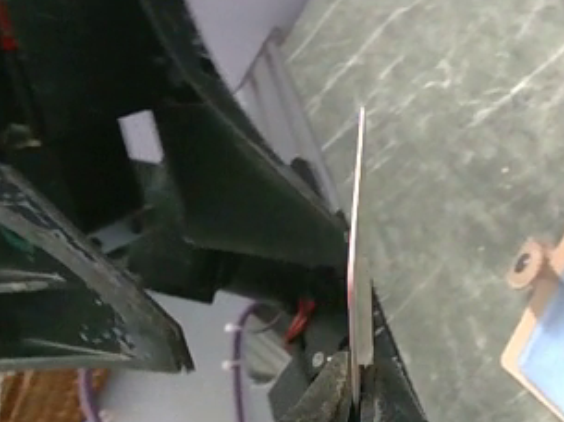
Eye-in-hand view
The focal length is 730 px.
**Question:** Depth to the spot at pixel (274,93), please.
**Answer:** 69.2 centimetres.

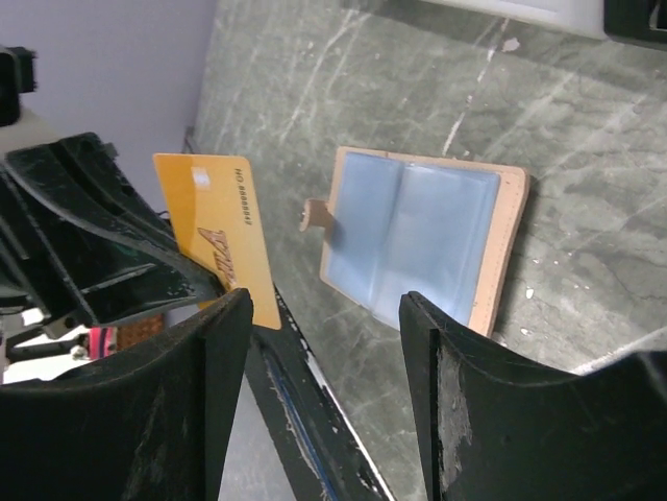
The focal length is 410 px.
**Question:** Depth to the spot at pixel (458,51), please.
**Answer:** 22.1 centimetres.

